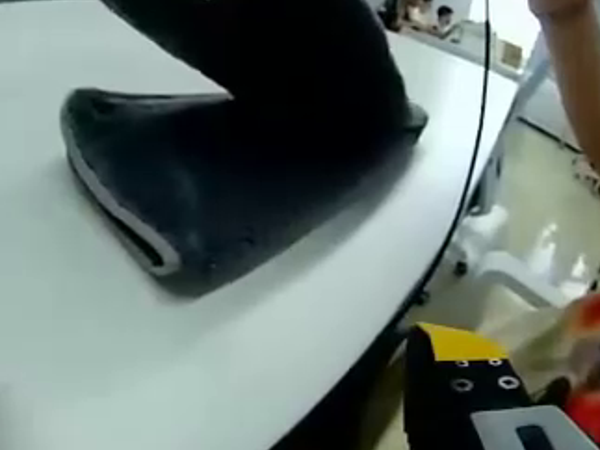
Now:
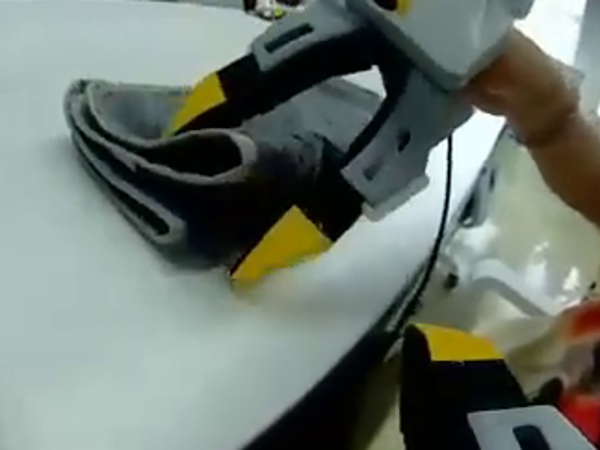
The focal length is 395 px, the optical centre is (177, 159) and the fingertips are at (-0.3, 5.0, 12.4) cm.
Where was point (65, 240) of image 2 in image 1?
[64, 261]
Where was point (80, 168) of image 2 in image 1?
[77, 185]
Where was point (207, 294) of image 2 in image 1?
[209, 307]
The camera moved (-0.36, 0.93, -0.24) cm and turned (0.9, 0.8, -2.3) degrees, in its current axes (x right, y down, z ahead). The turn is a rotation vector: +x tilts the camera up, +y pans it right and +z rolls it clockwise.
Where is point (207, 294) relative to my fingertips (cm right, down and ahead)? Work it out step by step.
Same point in image 1: (209, 307)
Lens distortion: too large to triangulate
Depth by eye ≈ 16.7 cm
Right of the camera ≈ 1.3 cm
Down from the camera ≈ 6.0 cm
From the fingertips = (right, down, depth) - fingertips = (1.3, 6.0, 16.7) - (-0.3, 5.0, 12.4) = (1.6, 1.0, 4.3) cm
Between the fingers? no
